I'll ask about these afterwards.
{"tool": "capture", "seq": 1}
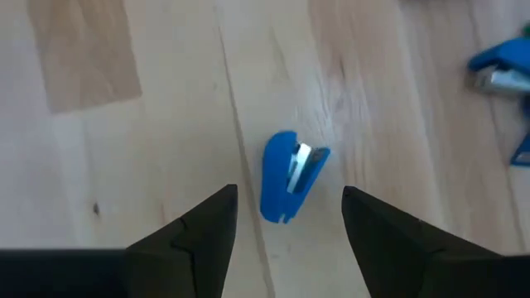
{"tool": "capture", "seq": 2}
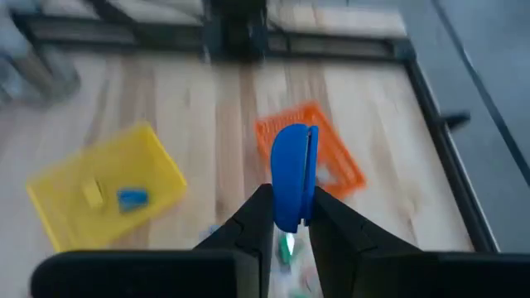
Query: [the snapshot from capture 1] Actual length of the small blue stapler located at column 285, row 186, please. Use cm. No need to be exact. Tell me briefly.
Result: 4 centimeters.
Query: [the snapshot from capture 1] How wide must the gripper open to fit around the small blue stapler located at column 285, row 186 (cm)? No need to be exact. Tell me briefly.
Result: Best guess: 2 centimeters.
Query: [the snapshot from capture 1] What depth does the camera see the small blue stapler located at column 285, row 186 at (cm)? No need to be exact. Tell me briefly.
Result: 11 centimeters.
